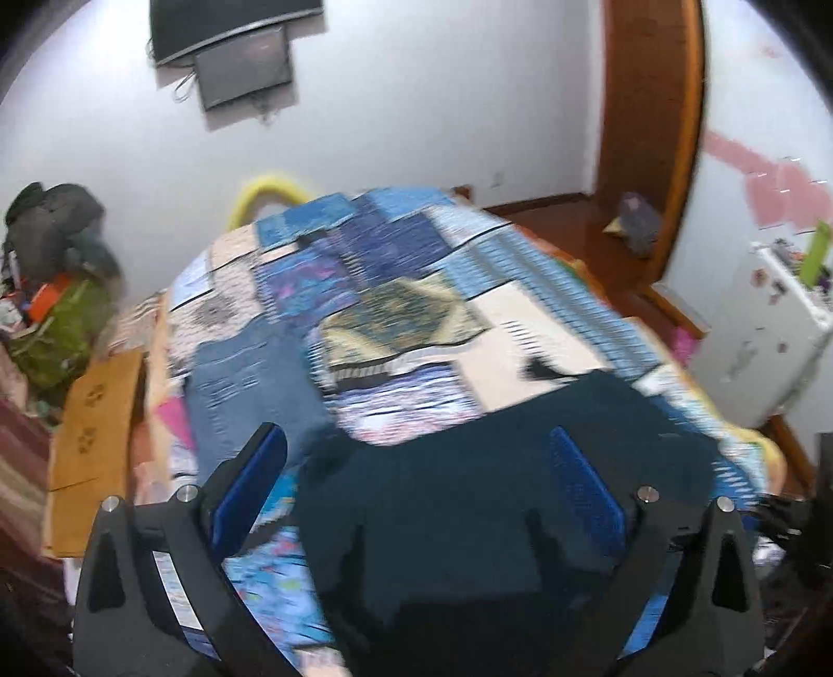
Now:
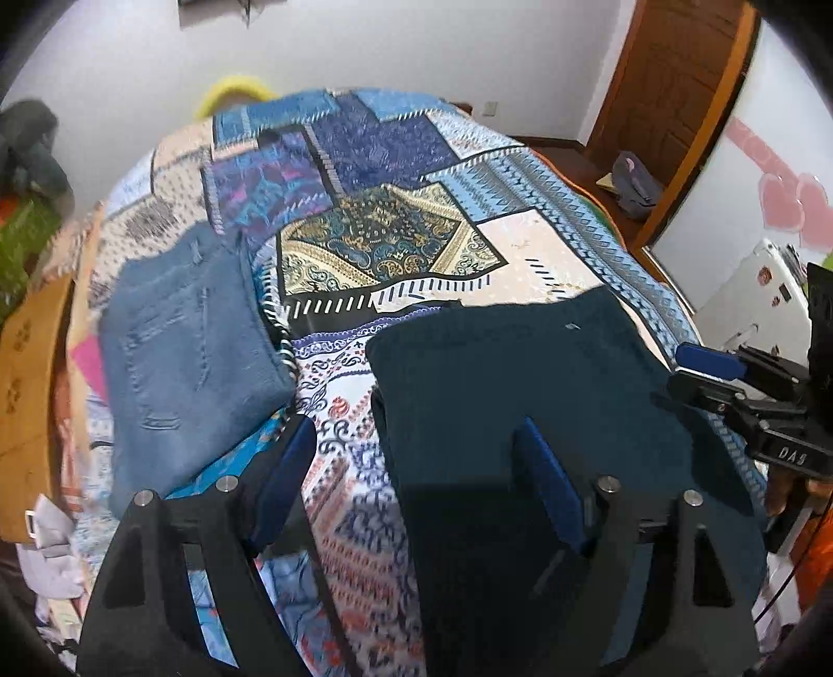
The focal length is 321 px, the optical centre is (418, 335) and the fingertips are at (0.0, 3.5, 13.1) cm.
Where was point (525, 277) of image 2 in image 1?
[504, 336]
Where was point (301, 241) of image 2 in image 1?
[337, 328]
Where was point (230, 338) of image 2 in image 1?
[291, 395]
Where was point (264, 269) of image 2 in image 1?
[311, 350]
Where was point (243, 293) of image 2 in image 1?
[298, 367]
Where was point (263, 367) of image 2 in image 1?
[316, 413]
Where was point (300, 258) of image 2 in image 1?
[337, 341]
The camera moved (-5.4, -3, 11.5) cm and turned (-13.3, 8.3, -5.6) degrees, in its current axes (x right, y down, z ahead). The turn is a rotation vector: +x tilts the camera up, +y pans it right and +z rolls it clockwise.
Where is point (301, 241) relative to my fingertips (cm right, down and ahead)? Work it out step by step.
Same point in image 1: (337, 328)
Lens distortion: too large to triangulate
Depth by eye ≈ 30.4 cm
Right of the camera ≈ -12.0 cm
Down from the camera ≈ -9.7 cm
Offset = (right, down, depth) - fingertips = (-12.0, -9.7, 30.4) - (0.0, 3.5, 13.1) = (-12.0, -13.2, 17.3) cm
Is that point where the fingertips would close? no
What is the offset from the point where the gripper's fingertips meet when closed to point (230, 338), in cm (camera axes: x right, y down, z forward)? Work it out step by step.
Same point in image 1: (291, 395)
Lens distortion: too large to triangulate
Depth by eye ≈ 21.6 cm
Right of the camera ≈ -14.4 cm
Down from the camera ≈ 0.2 cm
Offset = (right, down, depth) - fingertips = (-14.4, 0.2, 21.6) - (0.0, 3.5, 13.1) = (-14.4, -3.3, 8.5) cm
Is that point where the fingertips would close? no
